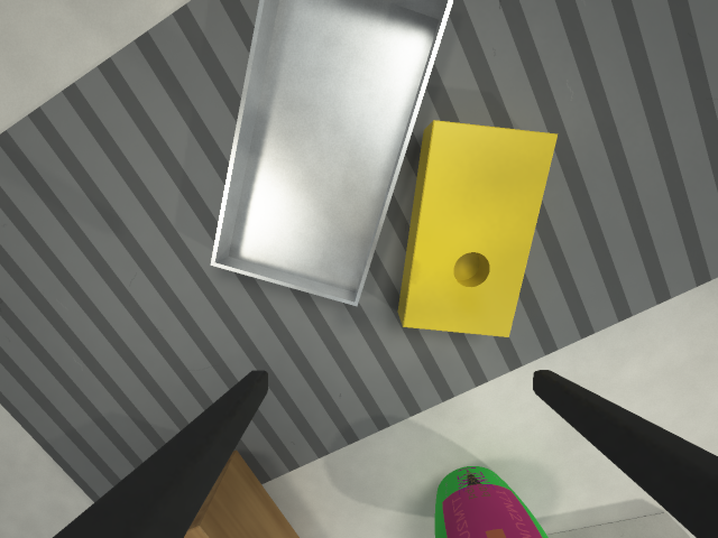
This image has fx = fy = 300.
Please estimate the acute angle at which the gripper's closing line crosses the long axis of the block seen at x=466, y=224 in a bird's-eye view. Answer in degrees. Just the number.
84
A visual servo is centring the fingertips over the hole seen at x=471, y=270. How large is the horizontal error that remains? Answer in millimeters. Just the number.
53
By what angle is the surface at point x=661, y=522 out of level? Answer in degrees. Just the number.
90
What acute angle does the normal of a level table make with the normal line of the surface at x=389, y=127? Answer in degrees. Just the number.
0
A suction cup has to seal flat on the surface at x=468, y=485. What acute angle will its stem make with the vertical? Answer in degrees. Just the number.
76
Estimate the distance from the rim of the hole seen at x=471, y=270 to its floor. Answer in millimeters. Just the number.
13
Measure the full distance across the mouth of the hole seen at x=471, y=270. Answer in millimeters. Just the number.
18
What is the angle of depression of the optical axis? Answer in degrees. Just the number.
76
